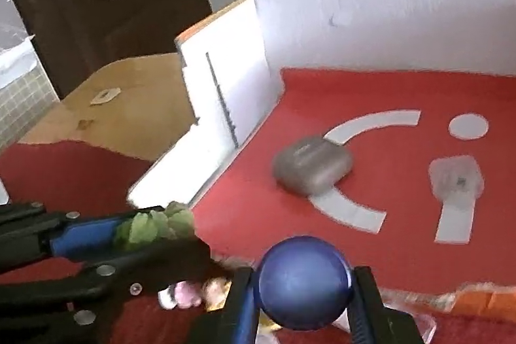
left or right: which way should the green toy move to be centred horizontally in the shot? right
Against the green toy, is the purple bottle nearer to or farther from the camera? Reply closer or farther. closer
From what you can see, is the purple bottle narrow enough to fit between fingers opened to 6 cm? yes
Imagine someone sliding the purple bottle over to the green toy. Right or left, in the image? left
